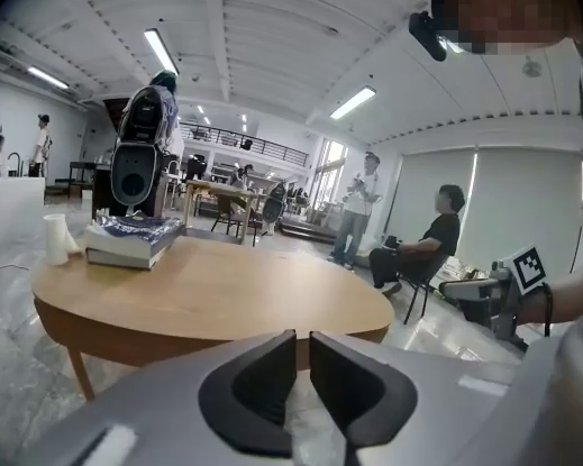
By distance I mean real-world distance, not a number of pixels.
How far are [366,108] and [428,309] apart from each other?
3632 millimetres

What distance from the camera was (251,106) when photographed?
3496 millimetres

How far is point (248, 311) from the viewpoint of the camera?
30.1cm

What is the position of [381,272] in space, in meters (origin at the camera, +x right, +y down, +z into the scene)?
(0.898, 0.383, 1.528)

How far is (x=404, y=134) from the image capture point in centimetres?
314.4

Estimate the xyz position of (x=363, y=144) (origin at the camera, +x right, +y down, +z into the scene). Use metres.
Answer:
(1.958, -2.512, 4.258)

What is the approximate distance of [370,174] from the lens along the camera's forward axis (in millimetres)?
2230

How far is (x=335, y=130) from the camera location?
404.1 centimetres

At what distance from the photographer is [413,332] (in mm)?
1053

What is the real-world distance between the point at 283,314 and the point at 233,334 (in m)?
0.111

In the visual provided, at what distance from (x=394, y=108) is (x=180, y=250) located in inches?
150.15

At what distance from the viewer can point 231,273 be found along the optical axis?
43.2cm

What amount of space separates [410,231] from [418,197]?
754 millimetres

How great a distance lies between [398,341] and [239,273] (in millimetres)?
1220

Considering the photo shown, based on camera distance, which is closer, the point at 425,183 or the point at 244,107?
the point at 425,183

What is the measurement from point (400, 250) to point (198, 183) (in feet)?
5.312

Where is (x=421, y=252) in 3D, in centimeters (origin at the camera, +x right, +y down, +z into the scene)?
(103.5, 13.3, 113.1)

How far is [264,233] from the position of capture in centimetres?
341.7

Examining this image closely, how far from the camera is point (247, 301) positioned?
13.01 inches

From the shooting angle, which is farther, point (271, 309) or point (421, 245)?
point (421, 245)

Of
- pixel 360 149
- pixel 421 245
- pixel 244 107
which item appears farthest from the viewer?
pixel 360 149

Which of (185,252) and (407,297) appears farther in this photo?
(407,297)

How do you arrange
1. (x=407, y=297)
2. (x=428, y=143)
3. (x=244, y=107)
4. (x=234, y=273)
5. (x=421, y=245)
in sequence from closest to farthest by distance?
1. (x=234, y=273)
2. (x=421, y=245)
3. (x=407, y=297)
4. (x=428, y=143)
5. (x=244, y=107)
